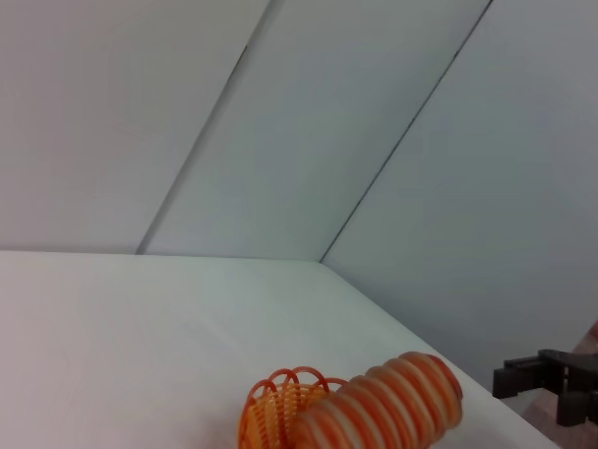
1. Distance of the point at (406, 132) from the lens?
I'd estimate 0.851 m.
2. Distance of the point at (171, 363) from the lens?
I'd estimate 0.425 m.
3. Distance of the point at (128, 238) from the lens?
I'd estimate 0.544 m.
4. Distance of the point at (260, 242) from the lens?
I'd estimate 0.727 m.
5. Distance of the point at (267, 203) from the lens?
I'd estimate 0.686 m.
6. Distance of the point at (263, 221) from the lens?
I'd estimate 0.702 m.
